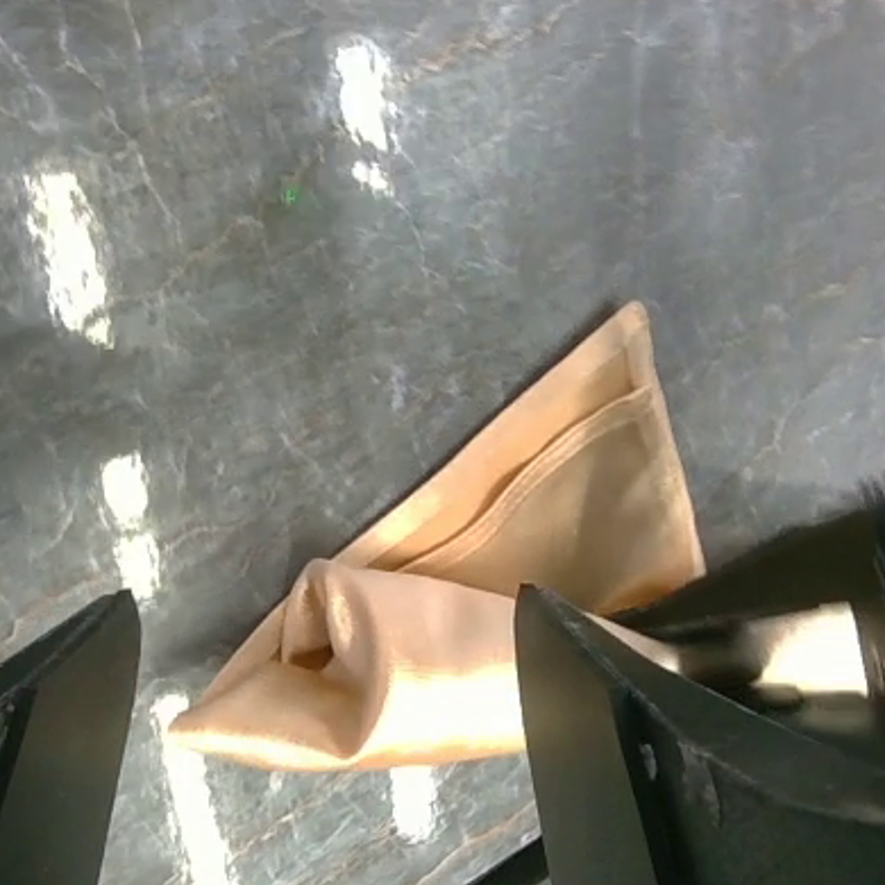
Q: Measure the sideways offset of the cloth seen at x=380, y=668 from the jaws. Give it in inches.
A: right: 0.4
Q: Tell me the distance from the viewpoint to the cloth seen at x=380, y=668. Give it in inches. Number only.
A: 7.5
